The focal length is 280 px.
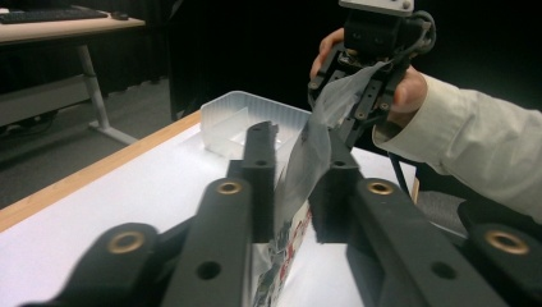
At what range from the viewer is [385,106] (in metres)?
0.240

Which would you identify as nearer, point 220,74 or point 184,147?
point 184,147

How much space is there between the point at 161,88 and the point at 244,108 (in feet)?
7.204

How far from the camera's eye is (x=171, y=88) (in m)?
1.509

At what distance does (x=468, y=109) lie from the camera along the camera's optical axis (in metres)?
0.323

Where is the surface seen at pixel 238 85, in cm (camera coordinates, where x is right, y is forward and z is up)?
(-15.5, 131.4, 32.5)

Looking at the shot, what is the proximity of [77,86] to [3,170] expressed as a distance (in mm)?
584

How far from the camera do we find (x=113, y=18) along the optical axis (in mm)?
1316

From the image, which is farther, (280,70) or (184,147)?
(280,70)

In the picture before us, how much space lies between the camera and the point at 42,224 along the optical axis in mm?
405

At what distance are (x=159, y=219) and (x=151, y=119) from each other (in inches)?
71.09

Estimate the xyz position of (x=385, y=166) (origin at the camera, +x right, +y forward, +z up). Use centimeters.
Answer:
(24.4, 59.3, -2.8)

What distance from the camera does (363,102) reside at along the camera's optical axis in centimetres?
23.6

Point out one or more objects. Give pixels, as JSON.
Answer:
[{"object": "clear film", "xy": [304, 154]}]

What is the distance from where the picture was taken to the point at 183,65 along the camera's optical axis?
1.459 meters

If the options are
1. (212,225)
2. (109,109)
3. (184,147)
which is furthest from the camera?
(109,109)

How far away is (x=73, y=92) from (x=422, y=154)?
1.905m

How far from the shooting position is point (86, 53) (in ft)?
5.198
